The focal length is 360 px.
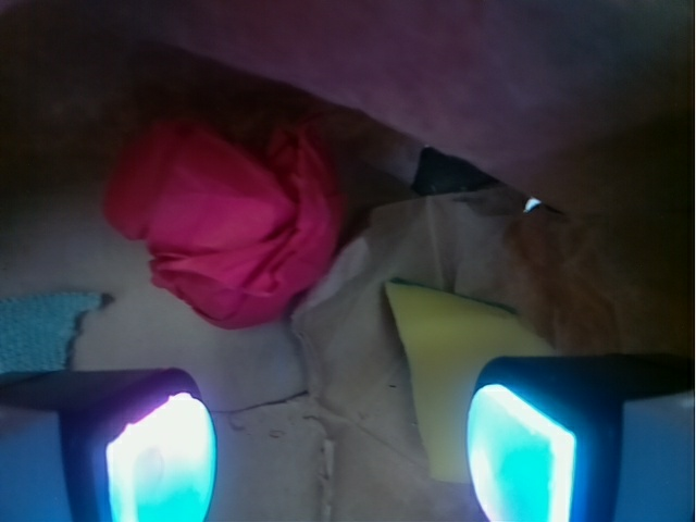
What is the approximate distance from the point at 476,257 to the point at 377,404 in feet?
0.201

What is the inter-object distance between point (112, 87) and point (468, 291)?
0.390 feet

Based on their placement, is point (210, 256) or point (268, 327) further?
point (268, 327)

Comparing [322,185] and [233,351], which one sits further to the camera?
[233,351]

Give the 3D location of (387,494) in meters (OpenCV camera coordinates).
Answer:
(0.021, 0.082, 0.125)

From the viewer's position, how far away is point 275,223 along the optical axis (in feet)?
0.238

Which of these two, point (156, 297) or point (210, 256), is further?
point (156, 297)

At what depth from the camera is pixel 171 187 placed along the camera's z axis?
6.8cm

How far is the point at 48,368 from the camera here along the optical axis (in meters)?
0.096

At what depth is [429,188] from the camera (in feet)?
0.396

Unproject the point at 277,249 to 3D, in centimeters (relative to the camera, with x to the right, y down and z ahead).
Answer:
(-1.1, -0.3, 7.4)

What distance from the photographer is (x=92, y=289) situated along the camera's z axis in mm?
106

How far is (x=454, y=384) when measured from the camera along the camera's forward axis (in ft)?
0.342

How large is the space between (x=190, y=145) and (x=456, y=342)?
0.285 feet

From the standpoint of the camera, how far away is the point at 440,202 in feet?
0.397

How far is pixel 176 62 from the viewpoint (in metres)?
0.076

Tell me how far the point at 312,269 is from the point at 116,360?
7.2cm

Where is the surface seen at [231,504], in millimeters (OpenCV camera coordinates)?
(-33, 78, 113)

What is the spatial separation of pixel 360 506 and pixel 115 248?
4.71 inches

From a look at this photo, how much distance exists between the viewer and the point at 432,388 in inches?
4.19

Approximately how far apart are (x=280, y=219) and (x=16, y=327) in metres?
0.080
